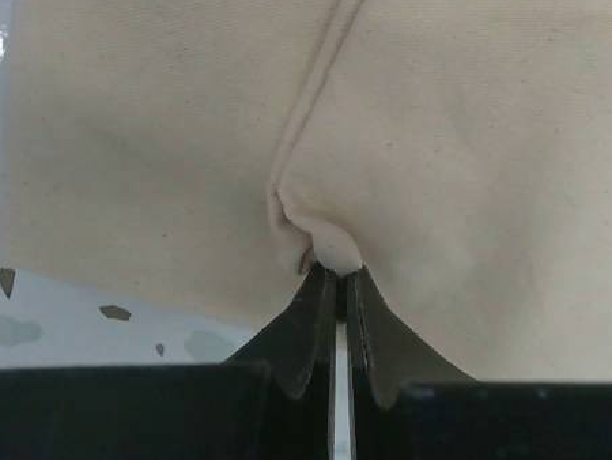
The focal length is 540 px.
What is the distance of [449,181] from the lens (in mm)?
152

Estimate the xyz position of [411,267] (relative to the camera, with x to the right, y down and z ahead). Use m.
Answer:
(0.033, 0.012, 0.165)

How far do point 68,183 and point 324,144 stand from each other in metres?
0.074

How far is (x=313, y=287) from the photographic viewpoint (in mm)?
121

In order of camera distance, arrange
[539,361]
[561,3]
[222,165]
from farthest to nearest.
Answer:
[539,361]
[222,165]
[561,3]

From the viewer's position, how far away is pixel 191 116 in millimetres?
146

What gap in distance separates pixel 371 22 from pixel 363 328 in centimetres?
7.9

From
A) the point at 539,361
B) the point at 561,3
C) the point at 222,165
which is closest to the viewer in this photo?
the point at 561,3

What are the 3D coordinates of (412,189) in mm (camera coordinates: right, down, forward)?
(31, -12, 152)

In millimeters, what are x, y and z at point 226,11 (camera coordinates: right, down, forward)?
(-20, -55, 133)

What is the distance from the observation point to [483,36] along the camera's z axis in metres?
0.133

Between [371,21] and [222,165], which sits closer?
[371,21]

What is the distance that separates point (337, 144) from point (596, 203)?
8.1 centimetres

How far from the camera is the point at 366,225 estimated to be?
0.158 m

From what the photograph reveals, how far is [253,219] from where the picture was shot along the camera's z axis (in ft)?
0.531

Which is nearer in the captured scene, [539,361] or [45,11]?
[45,11]

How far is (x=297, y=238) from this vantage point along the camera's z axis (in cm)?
16.2

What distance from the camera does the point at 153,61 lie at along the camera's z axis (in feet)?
0.457

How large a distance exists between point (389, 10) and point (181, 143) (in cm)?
6.6

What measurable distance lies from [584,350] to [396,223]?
87mm

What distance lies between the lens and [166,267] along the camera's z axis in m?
0.171

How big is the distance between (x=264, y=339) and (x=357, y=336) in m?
0.016

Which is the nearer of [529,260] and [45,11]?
[45,11]
